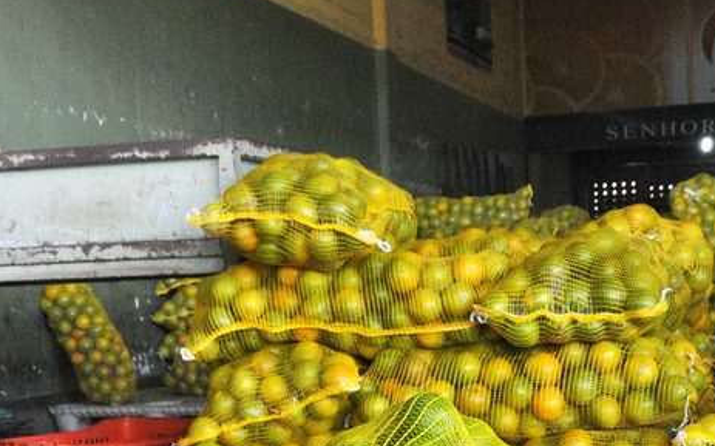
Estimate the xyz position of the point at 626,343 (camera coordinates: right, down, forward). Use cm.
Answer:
(92, 41, 392)

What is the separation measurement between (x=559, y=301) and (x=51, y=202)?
1875 millimetres

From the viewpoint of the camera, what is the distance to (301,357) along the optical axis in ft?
13.4

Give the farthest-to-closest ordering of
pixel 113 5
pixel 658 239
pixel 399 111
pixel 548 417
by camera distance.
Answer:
1. pixel 399 111
2. pixel 113 5
3. pixel 658 239
4. pixel 548 417

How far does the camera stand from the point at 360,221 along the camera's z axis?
3.85 m

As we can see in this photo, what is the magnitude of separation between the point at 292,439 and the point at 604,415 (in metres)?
1.10

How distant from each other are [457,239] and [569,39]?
41.7 ft

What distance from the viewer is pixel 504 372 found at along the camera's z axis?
390 cm

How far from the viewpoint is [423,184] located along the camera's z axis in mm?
13074

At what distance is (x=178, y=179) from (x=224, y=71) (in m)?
5.18

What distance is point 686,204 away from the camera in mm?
8136

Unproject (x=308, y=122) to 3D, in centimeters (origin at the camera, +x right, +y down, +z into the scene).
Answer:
(-42, -88, 1056)

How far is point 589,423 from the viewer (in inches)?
153

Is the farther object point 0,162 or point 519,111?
point 519,111

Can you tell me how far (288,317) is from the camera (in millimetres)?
4084

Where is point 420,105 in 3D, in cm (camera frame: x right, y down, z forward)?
(72, -130, 1318)

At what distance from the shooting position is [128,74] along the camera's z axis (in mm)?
8072

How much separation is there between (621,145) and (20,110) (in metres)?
9.42

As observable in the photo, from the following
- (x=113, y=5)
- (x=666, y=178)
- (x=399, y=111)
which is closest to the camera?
(x=113, y=5)

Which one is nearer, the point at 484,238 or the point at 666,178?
the point at 484,238

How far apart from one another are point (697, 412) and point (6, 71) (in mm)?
4624

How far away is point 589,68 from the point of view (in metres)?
16.2

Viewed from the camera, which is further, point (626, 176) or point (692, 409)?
point (626, 176)
